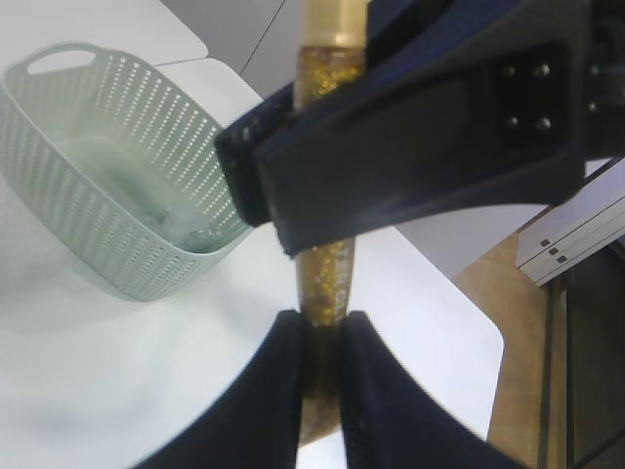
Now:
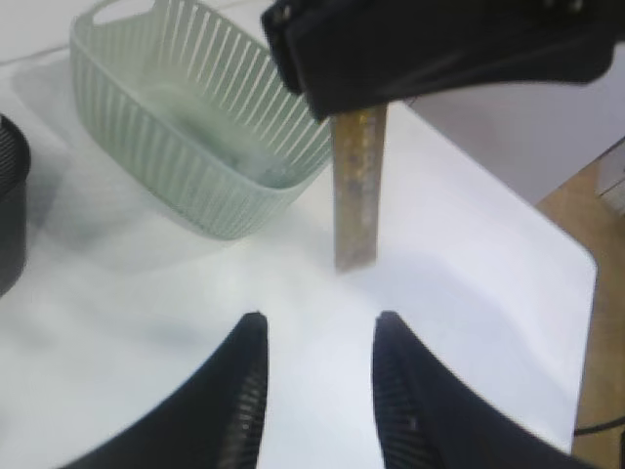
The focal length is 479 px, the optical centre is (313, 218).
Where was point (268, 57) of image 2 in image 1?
[204, 119]
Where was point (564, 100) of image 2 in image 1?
hidden
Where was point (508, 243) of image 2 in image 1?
[426, 315]
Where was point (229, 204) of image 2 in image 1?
[147, 266]
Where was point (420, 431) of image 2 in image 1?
on the gripper
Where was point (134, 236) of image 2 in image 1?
[41, 293]
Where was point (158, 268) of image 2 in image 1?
[64, 328]
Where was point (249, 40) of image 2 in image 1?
[188, 102]
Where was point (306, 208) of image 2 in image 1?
[231, 270]
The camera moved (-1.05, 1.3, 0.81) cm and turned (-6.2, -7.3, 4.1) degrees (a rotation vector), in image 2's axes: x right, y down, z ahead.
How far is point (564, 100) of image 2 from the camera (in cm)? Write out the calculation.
In image 1: hidden, so can't triangulate
Depth by eye ≈ 95.1 cm
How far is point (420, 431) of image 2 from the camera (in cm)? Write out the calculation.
In image 1: it moves with the camera, so can't triangulate
Depth by eye ≈ 7.6 cm
